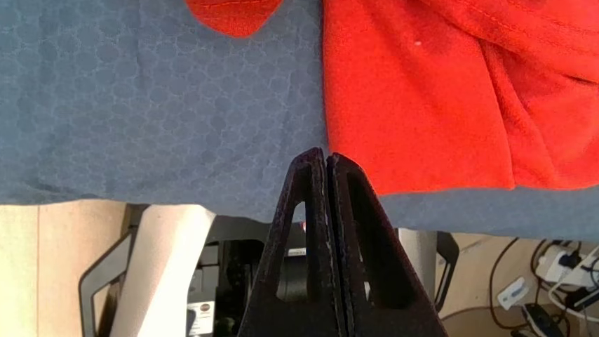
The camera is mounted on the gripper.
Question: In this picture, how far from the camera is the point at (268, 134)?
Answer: ~19.9 centimeters.

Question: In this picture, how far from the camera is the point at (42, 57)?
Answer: ~15.6 centimeters.

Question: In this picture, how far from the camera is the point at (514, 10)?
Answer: ~16.8 centimeters.

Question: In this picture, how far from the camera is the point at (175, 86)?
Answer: ~17.5 centimeters.

